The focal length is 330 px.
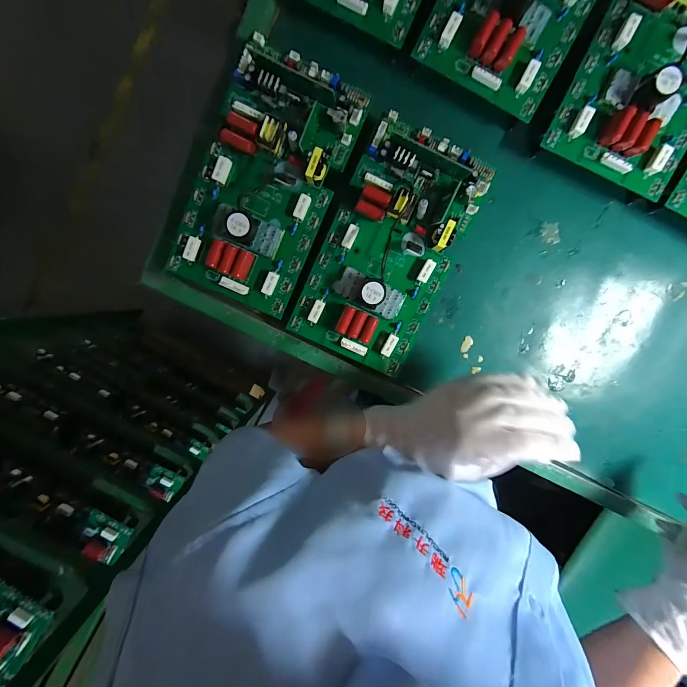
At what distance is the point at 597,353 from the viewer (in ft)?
1.196

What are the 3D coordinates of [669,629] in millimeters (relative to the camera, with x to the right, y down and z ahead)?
(289, 253, 289)

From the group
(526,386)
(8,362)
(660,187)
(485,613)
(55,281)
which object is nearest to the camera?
(485,613)

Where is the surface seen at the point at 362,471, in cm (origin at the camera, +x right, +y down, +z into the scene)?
(1.6, 10.5, 26.6)

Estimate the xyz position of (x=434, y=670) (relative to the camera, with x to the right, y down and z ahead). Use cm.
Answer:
(4.7, 16.8, 16.8)

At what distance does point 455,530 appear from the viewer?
0.780 ft

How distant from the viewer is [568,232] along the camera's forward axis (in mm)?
345

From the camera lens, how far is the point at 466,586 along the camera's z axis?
0.214m

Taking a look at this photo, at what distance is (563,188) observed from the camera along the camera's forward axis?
337 mm

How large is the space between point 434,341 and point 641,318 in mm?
224

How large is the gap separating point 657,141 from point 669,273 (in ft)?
0.447

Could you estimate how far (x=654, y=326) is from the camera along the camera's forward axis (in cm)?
36.1

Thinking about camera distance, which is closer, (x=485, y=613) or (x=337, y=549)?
(x=337, y=549)

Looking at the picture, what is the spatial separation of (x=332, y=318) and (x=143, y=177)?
1.592 meters

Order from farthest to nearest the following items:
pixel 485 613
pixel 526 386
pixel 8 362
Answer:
1. pixel 8 362
2. pixel 526 386
3. pixel 485 613

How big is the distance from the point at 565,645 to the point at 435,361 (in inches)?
9.86

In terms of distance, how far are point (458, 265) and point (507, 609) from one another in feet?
0.978

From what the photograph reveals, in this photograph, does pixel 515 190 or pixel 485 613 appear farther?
pixel 515 190

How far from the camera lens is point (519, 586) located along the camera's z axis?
0.248 m

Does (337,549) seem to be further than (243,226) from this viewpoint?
No

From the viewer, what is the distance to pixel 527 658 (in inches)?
8.01

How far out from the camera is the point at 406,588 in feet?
0.620

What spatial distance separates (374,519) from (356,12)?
0.418 meters
